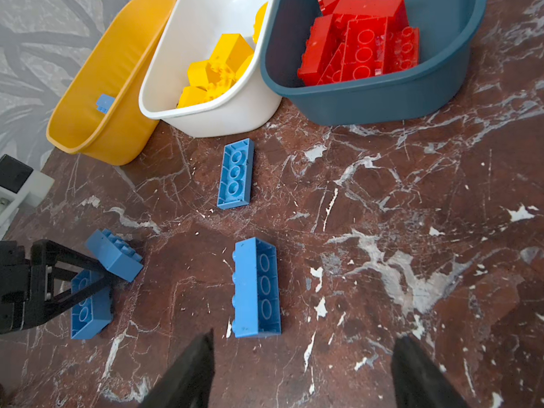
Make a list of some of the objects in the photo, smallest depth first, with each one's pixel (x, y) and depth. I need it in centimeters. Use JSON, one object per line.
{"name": "blue toy brick", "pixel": [256, 303], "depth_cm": 20.8}
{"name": "red toy brick", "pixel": [365, 55], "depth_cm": 23.5}
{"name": "red toy brick", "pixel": [405, 45], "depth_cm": 24.0}
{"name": "red toy brick", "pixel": [332, 73], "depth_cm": 27.3}
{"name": "red toy brick", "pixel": [322, 41], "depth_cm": 27.6}
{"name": "blue toy brick", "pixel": [236, 182], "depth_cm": 29.0}
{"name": "yellow toy brick", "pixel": [231, 50], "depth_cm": 34.2}
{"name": "yellow toy brick", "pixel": [191, 96], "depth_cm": 34.8}
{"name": "yellow toy brick", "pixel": [200, 74], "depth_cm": 35.9}

